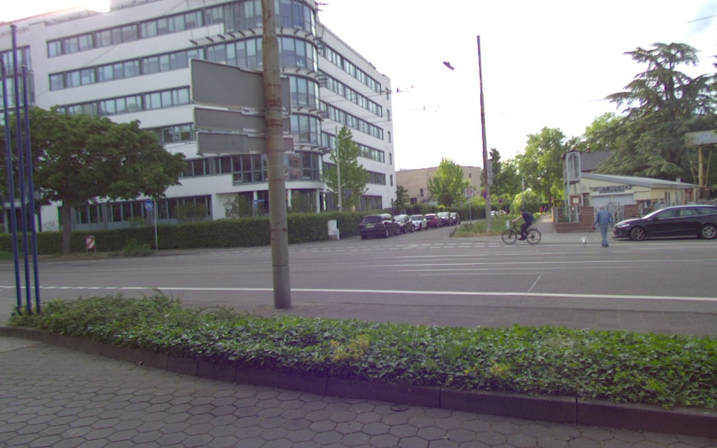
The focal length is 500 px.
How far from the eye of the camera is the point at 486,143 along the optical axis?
99.2ft

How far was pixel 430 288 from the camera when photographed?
11608 mm

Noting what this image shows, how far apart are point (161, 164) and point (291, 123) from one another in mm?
25844

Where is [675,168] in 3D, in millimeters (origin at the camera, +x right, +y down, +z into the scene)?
(39521, -6701, 60522)

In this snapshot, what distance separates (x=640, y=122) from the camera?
69063 mm

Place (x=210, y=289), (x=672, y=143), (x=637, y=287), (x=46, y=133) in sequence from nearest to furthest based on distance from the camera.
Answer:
(x=637, y=287), (x=210, y=289), (x=46, y=133), (x=672, y=143)

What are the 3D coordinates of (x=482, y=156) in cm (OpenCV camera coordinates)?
(761, -398, 3020)

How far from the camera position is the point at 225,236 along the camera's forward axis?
33.1 meters

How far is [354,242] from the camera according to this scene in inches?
1310

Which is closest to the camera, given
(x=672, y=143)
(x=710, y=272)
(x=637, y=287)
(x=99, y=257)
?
(x=637, y=287)

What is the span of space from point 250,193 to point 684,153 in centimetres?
5696

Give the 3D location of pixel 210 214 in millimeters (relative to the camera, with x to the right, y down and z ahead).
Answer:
(-12778, -788, 44172)

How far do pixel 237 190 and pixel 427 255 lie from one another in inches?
1020

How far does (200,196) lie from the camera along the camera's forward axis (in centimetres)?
4369

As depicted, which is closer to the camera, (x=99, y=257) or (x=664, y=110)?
(x=99, y=257)

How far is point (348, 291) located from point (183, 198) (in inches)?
1410

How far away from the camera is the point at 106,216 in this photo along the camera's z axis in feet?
156

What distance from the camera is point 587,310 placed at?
308 inches

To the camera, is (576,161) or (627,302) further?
(576,161)

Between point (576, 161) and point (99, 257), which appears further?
point (99, 257)

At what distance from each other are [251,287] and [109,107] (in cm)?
4083

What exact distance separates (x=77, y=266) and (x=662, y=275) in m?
27.2

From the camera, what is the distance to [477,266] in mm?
15106
